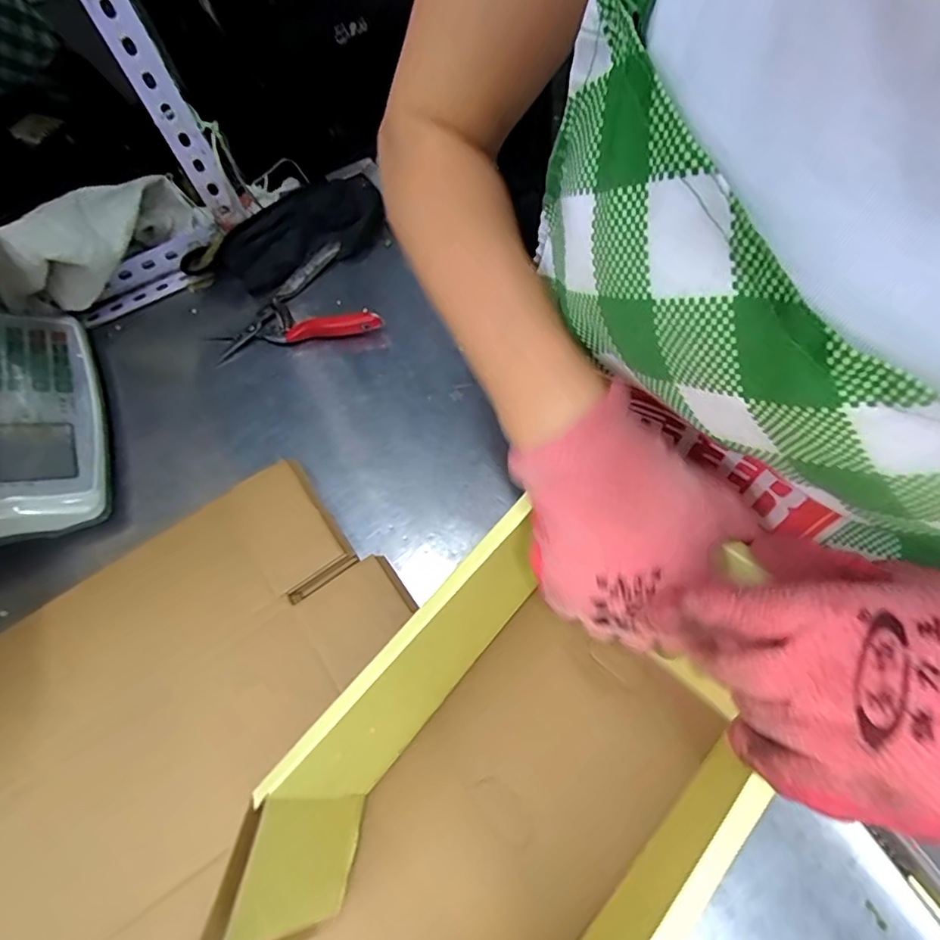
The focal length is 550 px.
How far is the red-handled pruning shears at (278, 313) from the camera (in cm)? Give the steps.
Edges: (209, 339), (382, 322)
True span across the line of sight ≈ 16.7 cm
Span in pixels = sqrt((382 - 209)^2 + (339 - 322)^2) = 174 px
Depth = focal length * true span / span in pixels = 550 * 16.7 / 174 = 52.8 cm
